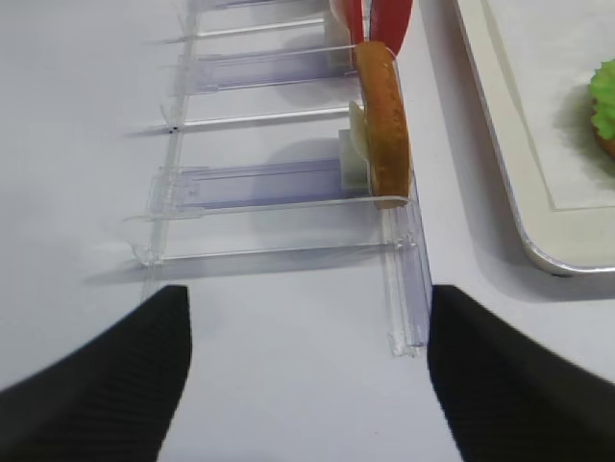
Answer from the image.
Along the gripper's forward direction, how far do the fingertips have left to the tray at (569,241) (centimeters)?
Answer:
About 16.8 centimeters.
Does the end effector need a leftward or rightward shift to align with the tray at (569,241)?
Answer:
Pretty sure it's right.
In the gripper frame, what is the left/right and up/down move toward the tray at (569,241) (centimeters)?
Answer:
It's 16.6 centimeters right and 5.8 centimeters down in the gripper's frame.
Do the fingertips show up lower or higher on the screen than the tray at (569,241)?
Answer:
The fingertips are lower in the photo.
